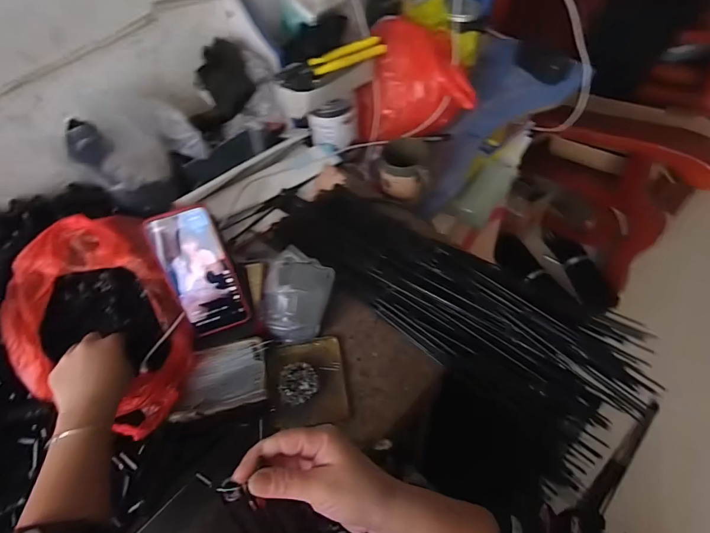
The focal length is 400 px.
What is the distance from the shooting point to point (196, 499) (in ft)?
1.530

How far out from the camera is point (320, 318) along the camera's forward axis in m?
0.573

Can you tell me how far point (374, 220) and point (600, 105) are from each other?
1.292 meters

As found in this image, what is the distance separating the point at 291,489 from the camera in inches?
11.45

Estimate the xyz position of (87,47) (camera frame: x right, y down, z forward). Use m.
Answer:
(-0.398, -0.327, 0.595)

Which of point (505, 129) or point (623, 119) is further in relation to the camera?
point (623, 119)

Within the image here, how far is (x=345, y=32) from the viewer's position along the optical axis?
74.0cm

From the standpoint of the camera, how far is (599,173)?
4.306 ft

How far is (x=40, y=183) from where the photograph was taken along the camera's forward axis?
26.85 inches

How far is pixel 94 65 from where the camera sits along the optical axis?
0.613 m

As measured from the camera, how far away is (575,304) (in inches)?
52.62

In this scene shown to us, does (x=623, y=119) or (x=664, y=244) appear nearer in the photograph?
(x=664, y=244)

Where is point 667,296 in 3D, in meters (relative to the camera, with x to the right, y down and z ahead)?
(0.922, 0.090, 1.176)

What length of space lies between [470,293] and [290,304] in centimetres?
24.7

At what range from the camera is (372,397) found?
523mm

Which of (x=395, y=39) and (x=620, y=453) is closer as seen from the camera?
(x=395, y=39)

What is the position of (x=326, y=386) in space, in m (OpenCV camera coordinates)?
(-0.038, 0.158, 0.527)

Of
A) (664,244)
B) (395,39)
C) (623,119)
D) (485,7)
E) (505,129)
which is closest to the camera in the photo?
(395,39)

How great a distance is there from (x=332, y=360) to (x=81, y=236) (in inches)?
14.56

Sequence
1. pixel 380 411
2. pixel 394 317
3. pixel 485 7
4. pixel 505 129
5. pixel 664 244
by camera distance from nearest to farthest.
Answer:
pixel 380 411 → pixel 394 317 → pixel 505 129 → pixel 485 7 → pixel 664 244

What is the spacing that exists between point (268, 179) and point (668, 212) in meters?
1.158

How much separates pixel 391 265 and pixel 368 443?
0.252 meters

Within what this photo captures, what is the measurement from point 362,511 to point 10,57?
71.1cm
